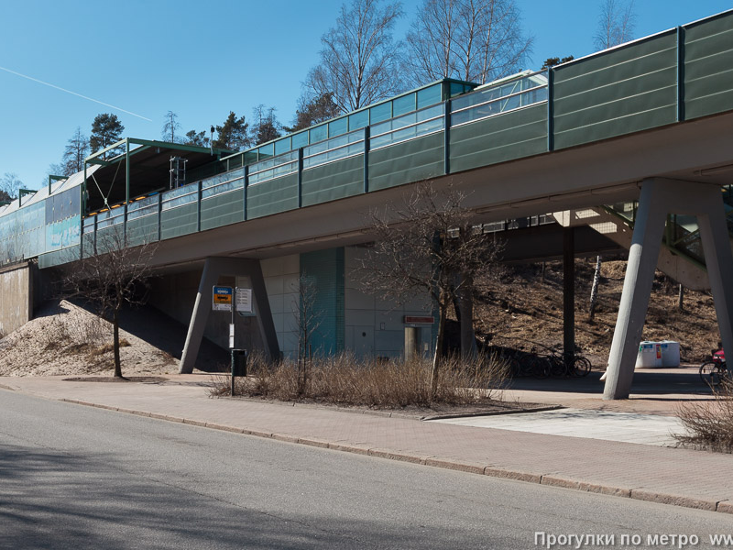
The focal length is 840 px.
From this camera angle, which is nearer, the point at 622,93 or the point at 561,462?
the point at 561,462

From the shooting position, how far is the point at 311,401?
20.1 metres

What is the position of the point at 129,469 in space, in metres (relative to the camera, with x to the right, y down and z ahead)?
(-2.87, 2.36, 10.09)

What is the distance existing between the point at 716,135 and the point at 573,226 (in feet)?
48.2

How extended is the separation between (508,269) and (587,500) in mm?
52727

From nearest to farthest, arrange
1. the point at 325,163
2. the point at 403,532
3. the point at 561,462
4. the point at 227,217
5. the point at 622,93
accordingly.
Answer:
1. the point at 403,532
2. the point at 561,462
3. the point at 622,93
4. the point at 325,163
5. the point at 227,217

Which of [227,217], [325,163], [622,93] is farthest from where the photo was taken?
[227,217]

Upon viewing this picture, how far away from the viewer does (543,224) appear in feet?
116

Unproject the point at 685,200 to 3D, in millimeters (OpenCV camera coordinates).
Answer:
(7586, -1776, 20029)

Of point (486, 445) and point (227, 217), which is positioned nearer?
point (486, 445)

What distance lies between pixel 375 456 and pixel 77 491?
4736mm

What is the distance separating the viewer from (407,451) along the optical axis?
1206 cm

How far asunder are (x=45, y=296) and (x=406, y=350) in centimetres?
3262

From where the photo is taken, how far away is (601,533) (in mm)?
7072

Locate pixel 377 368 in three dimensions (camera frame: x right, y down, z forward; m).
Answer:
(0.26, 2.13, 19.20)

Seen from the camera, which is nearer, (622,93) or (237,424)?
(237,424)

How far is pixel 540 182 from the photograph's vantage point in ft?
72.0

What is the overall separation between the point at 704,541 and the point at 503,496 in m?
2.40

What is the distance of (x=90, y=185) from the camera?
1878 inches

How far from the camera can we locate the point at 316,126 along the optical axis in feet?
114

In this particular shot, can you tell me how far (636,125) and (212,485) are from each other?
43.3 feet

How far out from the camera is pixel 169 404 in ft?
68.0

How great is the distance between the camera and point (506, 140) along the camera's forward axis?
2140 cm
